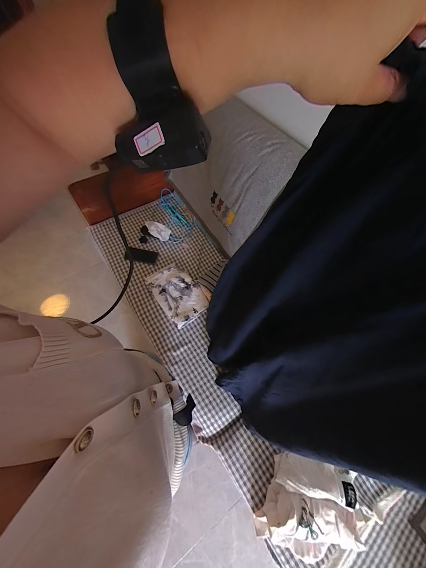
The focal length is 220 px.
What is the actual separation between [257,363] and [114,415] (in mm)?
341

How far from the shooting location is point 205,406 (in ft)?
2.829

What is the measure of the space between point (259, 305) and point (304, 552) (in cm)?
86.9

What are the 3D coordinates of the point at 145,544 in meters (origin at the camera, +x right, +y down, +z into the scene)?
(-0.053, 0.204, 0.170)

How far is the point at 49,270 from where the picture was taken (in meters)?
1.597

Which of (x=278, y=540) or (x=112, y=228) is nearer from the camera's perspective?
(x=278, y=540)

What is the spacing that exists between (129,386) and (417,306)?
298mm

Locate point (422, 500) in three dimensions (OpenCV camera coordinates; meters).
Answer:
(0.762, 0.787, 0.789)

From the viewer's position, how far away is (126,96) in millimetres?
156

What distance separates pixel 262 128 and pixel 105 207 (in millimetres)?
870

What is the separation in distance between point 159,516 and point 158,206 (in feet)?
4.371

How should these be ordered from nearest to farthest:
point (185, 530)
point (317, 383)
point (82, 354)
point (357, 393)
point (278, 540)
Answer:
point (82, 354) < point (357, 393) < point (317, 383) < point (278, 540) < point (185, 530)

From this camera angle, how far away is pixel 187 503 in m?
1.055

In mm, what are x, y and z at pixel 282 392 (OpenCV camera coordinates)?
(142, 221, 440)

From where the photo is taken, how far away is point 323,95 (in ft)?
0.502

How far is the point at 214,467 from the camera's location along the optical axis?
3.648 feet

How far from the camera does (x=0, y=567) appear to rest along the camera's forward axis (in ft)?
0.388

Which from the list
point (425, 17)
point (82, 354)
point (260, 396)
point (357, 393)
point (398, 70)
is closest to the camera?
point (425, 17)

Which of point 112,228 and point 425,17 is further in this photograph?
point 112,228

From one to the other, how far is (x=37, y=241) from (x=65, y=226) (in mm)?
231

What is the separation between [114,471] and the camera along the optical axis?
18.6 cm

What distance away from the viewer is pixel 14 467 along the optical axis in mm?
143

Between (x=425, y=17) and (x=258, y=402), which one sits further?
(x=258, y=402)
